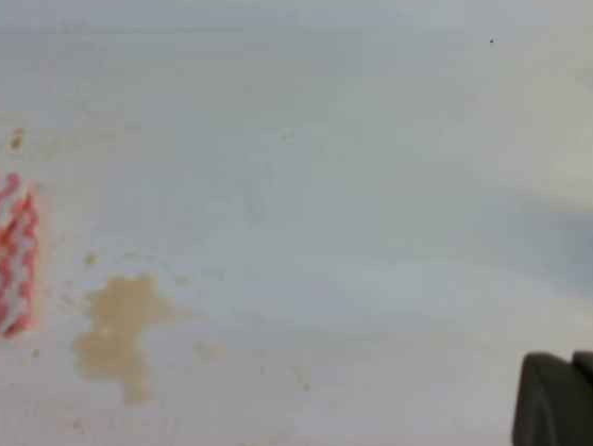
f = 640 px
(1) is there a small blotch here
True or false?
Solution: True
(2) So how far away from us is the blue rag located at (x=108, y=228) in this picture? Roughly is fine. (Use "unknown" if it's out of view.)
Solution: unknown
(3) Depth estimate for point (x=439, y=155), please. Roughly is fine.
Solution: 44 centimeters
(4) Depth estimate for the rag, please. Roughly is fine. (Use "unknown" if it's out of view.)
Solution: 34 centimeters
